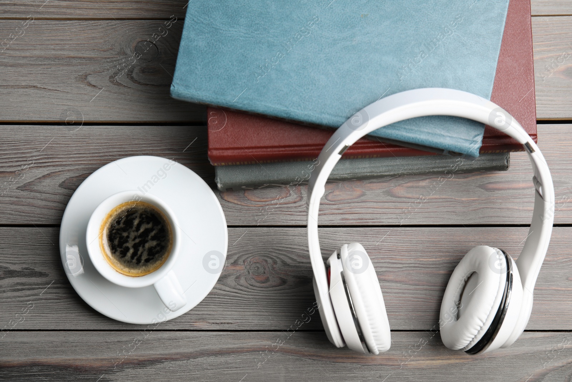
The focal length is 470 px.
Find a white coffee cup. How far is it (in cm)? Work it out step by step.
Location: (153, 277)
Edge pixels: (100, 203), (181, 306)
Span in the image = sqrt((181 - 100)^2 + (306 - 203)^2) = 131 px
Physical span ≈ 9.0 cm
Distance = focal length * physical span / span in the image = 470 * 9.0 / 131 = 32.3 cm
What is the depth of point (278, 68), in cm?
34.0
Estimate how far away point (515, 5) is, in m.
0.361
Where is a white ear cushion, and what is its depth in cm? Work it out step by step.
Location: (366, 298)
Edge pixels: (351, 243), (381, 350)
Span in the image = sqrt((381 - 351)^2 + (350 - 243)^2) = 111 px
Physical span ≈ 7.7 cm
Distance = focal length * physical span / span in the image = 470 * 7.7 / 111 = 32.6 cm
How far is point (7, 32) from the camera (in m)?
0.391
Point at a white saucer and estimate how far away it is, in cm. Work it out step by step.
Location: (190, 220)
Edge pixels: (73, 287), (213, 193)
Span in the image = sqrt((213 - 73)^2 + (287 - 193)^2) = 169 px
Physical span ≈ 13.0 cm
Distance = focal length * physical span / span in the image = 470 * 13.0 / 169 = 36.2 cm
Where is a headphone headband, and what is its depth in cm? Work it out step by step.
Location: (430, 108)
Edge pixels: (321, 153), (552, 191)
Span in the image = sqrt((552 - 321)^2 + (191 - 153)^2) = 234 px
Physical span ≈ 15.2 cm
Distance = focal length * physical span / span in the image = 470 * 15.2 / 234 = 30.5 cm
